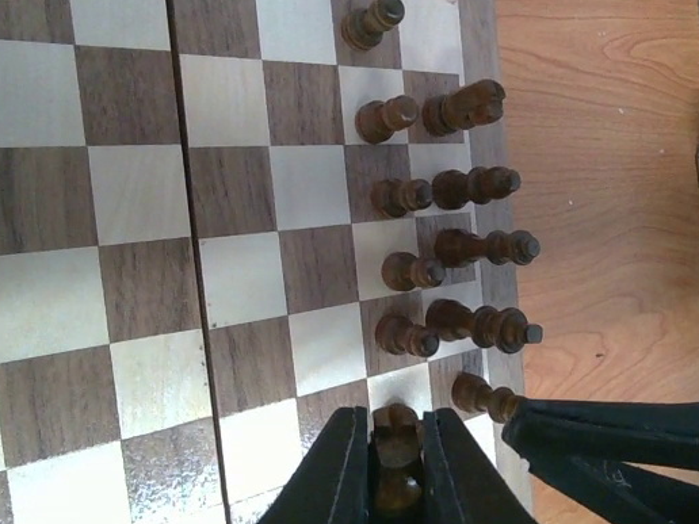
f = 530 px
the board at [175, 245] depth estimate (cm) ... 17.3
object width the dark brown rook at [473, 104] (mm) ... 15
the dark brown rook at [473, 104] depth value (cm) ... 20.0
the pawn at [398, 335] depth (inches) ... 7.9
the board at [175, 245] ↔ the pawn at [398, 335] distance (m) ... 0.086
